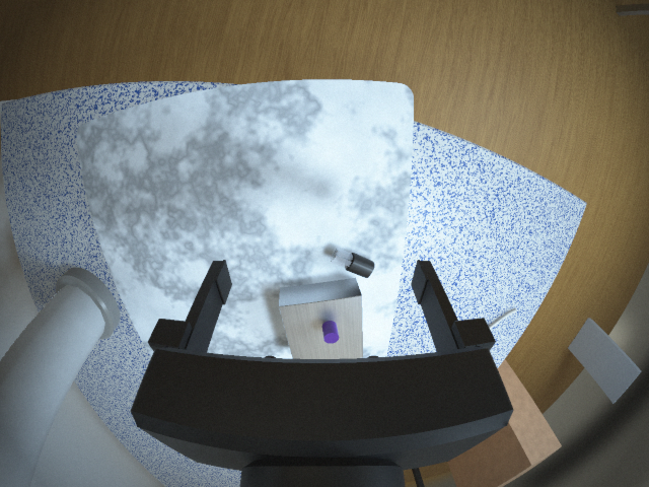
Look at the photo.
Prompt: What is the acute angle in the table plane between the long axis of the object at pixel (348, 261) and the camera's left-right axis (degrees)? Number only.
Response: 28

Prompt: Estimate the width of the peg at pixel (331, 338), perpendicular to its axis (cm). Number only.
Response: 1.3

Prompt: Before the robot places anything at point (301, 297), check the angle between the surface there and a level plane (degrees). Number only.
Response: 90

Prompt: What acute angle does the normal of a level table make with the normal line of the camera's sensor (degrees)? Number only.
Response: 26

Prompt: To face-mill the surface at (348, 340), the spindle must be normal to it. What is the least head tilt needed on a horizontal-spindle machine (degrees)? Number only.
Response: 90

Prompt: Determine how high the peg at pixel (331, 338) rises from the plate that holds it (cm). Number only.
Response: 1.5

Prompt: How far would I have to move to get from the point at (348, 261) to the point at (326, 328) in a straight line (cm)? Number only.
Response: 5.9

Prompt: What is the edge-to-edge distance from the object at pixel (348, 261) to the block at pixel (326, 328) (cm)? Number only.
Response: 0.8

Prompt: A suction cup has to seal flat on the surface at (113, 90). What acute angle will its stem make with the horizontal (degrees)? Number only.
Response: 88

